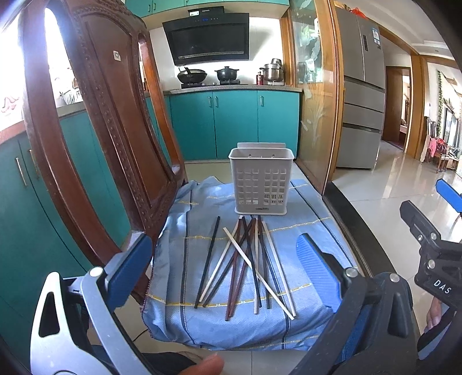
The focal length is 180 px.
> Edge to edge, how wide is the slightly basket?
5.1 inches
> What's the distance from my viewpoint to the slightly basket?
14.8 inches
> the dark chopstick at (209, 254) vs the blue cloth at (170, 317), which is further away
the dark chopstick
